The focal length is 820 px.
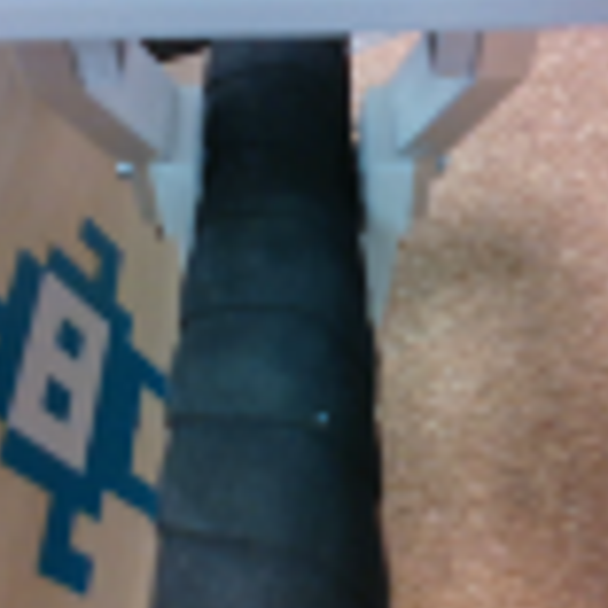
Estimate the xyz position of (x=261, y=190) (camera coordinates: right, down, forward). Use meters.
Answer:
(-0.008, -0.021, 0.151)

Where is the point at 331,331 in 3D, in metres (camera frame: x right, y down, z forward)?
(0.005, 0.005, 0.137)

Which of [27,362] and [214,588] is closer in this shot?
[214,588]

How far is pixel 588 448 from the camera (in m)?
0.250

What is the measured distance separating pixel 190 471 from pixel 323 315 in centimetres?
3.4

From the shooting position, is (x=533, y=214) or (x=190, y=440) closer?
(x=190, y=440)

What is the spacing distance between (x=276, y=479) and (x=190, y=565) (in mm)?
17

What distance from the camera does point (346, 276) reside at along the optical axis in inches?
5.77

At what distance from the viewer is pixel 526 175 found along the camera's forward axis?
0.318m

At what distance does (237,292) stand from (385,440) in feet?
0.506

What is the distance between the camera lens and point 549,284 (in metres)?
0.287

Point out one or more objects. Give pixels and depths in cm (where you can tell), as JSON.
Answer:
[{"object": "drawer", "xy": [58, 261]}, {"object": "handle", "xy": [284, 401], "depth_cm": 12.7}]

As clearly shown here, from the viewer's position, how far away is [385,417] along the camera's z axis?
28.5 centimetres

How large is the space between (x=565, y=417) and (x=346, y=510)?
0.506ft

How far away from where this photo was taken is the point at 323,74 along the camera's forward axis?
17.2 cm

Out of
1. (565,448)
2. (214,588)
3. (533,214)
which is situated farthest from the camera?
(533,214)

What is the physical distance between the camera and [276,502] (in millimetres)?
120

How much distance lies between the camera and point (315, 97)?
0.549 feet
